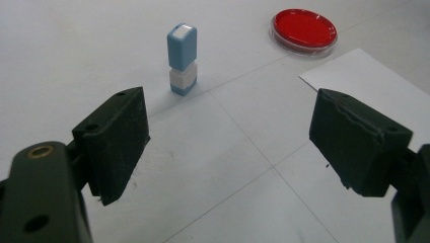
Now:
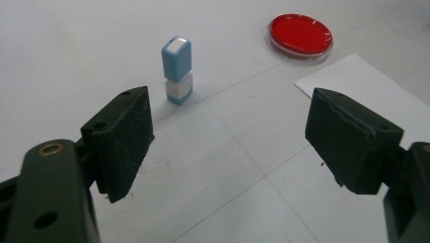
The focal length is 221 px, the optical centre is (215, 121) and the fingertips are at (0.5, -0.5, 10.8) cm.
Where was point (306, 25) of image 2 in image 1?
[310, 20]
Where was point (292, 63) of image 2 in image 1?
[297, 56]
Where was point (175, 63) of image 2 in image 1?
[180, 49]
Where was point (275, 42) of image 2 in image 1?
[279, 35]
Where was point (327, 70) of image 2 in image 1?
[332, 64]
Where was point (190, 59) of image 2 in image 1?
[195, 47]
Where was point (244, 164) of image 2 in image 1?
[251, 155]
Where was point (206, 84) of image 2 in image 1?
[210, 76]
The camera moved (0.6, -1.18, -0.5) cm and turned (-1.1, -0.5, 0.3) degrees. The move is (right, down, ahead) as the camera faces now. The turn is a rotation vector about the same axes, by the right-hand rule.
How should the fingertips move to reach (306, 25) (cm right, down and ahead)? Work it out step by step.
In image 1: (310, 20)
Lens distortion: small
Without the rotation = (310, 20) rotated by (1.1, 0.5, -0.3) degrees = (313, 14)
Parallax in y = 14 − 25 = -11 px
Pixels from centre = 14 − 121 = -107 px
Depth = (focal length × move down − pixels from centre × move ahead) / parallax = (221 × (-1.18) − (-107) × (-0.5)) / (-11) = (-260.78 − 53.5) / (-11) = -314.28 / (-11) = 28.6 cm
Right of the camera ≈ 11.9 cm
Down from the camera ≈ -12.5 cm
Offset = (right, down, depth) − fingertips = (11.9, -12.5, 28.6) − (0.5, -0.5, 10.8) = (11.4, -12.0, 17.8) cm
Would closing now pinch that exact spot? no
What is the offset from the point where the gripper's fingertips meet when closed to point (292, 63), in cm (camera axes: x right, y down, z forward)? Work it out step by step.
In image 1: (297, 56)
Lens distortion: small
Without the rotation = (297, 56) rotated by (1.1, 0.5, -0.3) degrees = (299, 51)
Parallax in y = 51 − 63 = -12 px
Pixels from centre = 51 − 121 = -70 px
Depth = (focal length × move down − pixels from centre × move ahead) / parallax = (221 × (-1.18) − (-70) × (-0.5)) / (-12) = (-260.78 − 35) / (-12) = -295.78 / (-12) = 24.6 cm
Right of the camera ≈ 8.7 cm
Down from the camera ≈ -6.6 cm
Offset = (right, down, depth) − fingertips = (8.7, -6.6, 24.6) − (0.5, -0.5, 10.8) = (8.2, -6.1, 13.8) cm
Would closing now pinch that exact spot? no
